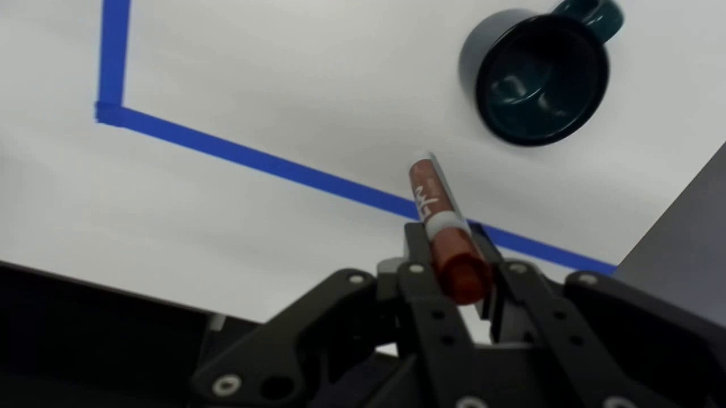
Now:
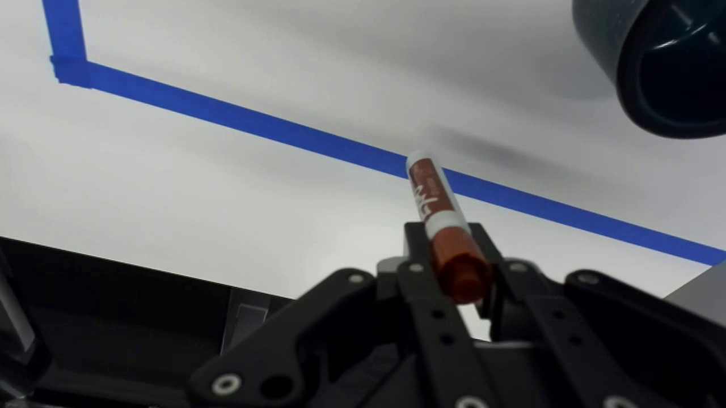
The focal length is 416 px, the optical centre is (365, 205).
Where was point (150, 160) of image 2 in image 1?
[164, 188]
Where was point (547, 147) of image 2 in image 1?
[465, 175]
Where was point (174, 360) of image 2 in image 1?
out of view
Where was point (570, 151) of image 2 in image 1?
[482, 178]
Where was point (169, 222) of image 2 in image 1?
[169, 246]
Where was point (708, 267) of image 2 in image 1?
hidden
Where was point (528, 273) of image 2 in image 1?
on the gripper
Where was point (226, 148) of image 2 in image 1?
[225, 177]
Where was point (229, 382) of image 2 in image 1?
on the gripper
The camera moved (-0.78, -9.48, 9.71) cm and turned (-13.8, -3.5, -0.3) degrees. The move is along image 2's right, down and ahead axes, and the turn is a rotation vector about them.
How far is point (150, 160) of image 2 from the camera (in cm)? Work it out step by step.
In image 1: (164, 188)
Lens distortion: small
With the camera's turn undone = (164, 188) rotated by (13.8, 3.5, 0.3) degrees = (188, 85)
Shift in y = 85 - 160 = -75 px
Pixels from centre = 85 - 205 = -120 px
Depth = (focal length * move down - pixels from centre * move ahead) / shift = (416 * (-9.48) - (-120) * 9.71) / (-75) = (-3943.68 - (-1165.2)) / (-75) = -2778.48 / (-75) = 37.0 cm
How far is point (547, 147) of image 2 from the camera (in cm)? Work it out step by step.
In image 1: (465, 175)
Lens distortion: small
With the camera's turn undone = (465, 175) rotated by (13.8, 3.5, 0.3) degrees = (498, 70)
Shift in y = 70 - 147 = -77 px
Pixels from centre = 70 - 205 = -135 px
Depth = (focal length * move down - pixels from centre * move ahead) / shift = (416 * (-9.48) - (-135) * 9.71) / (-77) = (-3943.68 - (-1310.85)) / (-77) = -2632.83 / (-77) = 34.2 cm
